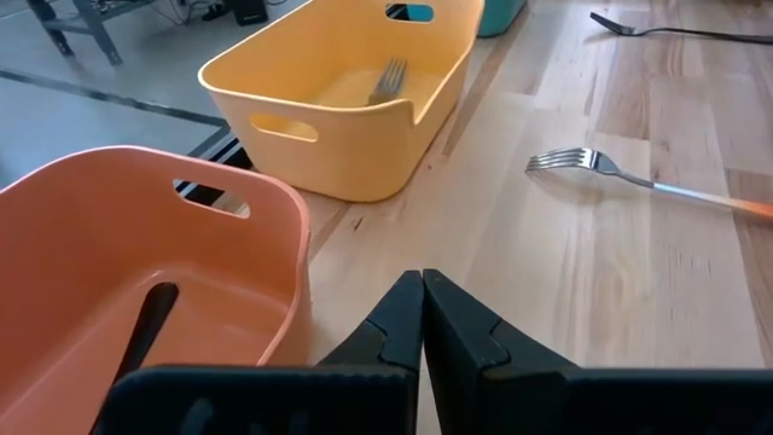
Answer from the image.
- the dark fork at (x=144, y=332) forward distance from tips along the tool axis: 74 mm.
